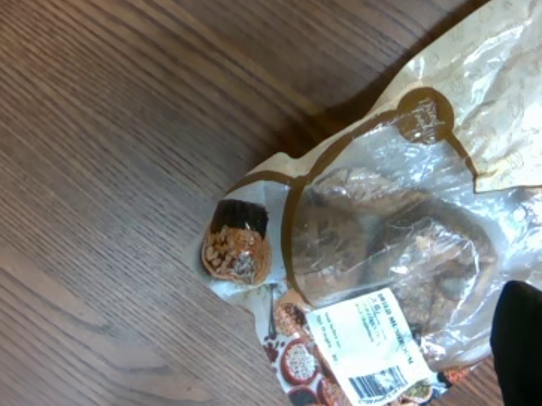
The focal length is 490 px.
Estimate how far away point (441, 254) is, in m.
0.197
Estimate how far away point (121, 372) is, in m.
0.270
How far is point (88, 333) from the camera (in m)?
0.269
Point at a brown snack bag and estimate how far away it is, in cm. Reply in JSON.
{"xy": [512, 173], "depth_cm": 18.4}
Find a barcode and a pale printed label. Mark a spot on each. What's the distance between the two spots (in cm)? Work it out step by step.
Barcode: at (369, 382), depth: about 20.9 cm
Pale printed label: at (366, 344), depth: about 20.8 cm
Offset across the image: about 1.8 cm
Depth offset = 20.9 - 20.8 = 0.1 cm
Distance = sqrt(offset across the image^2 + depth offset^2) = sqrt(1.8^2 + 0.1^2) = 1.8 cm
